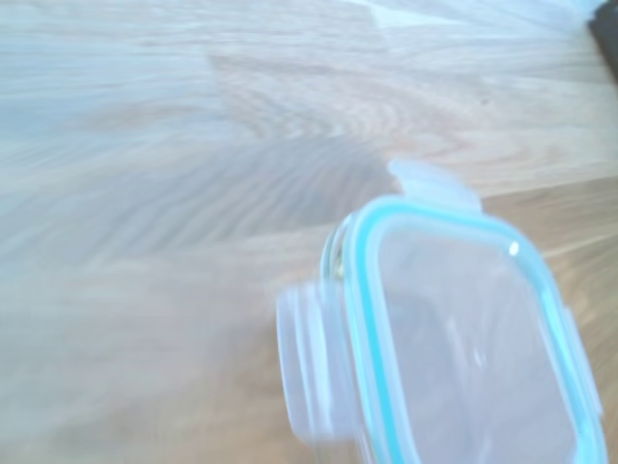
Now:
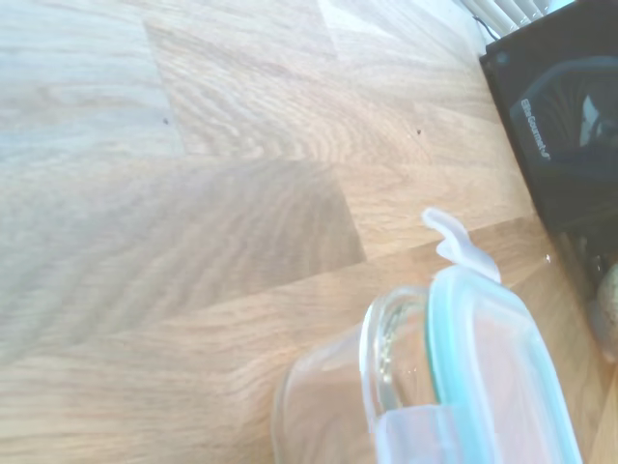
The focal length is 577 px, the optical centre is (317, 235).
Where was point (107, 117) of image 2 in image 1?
[177, 119]
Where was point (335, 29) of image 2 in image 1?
[388, 27]
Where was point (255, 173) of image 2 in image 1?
[294, 148]
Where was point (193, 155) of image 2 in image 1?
[241, 138]
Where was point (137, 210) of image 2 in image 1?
[197, 176]
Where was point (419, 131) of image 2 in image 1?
[486, 101]
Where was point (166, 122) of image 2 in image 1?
[221, 118]
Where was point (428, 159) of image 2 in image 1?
[494, 125]
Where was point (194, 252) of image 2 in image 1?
[239, 202]
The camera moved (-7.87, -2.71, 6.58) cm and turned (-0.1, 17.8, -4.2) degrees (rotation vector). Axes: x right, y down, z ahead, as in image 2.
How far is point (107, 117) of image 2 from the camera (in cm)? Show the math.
In image 1: (177, 119)
Lens distortion: small
With the camera's turn undone = (177, 119) rotated by (0.1, -17.8, 4.2) degrees = (-25, 84)
Disparity in x = -25 - 107 = -132 px
Pixels from centre = -25 - 317 = -342 px
Depth = (focal length × move right - pixels from centre × move ahead) / disparity = (577 × (-7.87) - (-342) × 6.58) / (-132) = (-4540.99 - (-2250.36)) / (-132) = -2290.63 / (-132) = 17.4 cm
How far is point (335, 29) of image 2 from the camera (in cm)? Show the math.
In image 1: (388, 27)
Lens distortion: small
With the camera's turn undone = (388, 27) rotated by (0.1, -17.8, 4.2) degrees = (223, 24)
Disparity in x = 223 - 335 = -112 px
Pixels from centre = 223 - 317 = -94 px
Depth = (focal length × move right - pixels from centre × move ahead) / disparity = (577 × (-7.87) - (-94) × 6.58) / (-112) = (-4540.99 - (-618.52)) / (-112) = -3922.47 / (-112) = 35.0 cm
